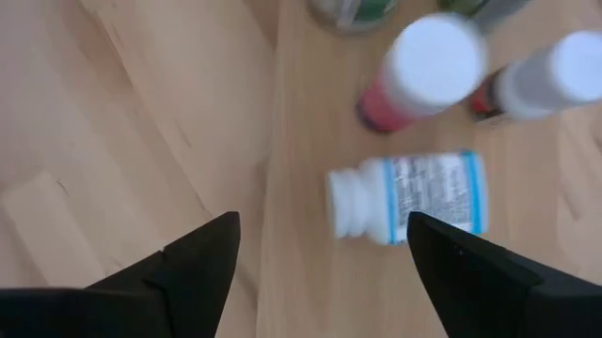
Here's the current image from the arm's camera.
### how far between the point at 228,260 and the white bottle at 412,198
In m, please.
0.107

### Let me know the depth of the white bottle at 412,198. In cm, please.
16.0

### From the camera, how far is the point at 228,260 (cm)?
9.2

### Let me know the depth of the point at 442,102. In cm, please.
12.4

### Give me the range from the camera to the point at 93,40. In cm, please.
24.2

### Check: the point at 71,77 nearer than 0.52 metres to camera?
yes

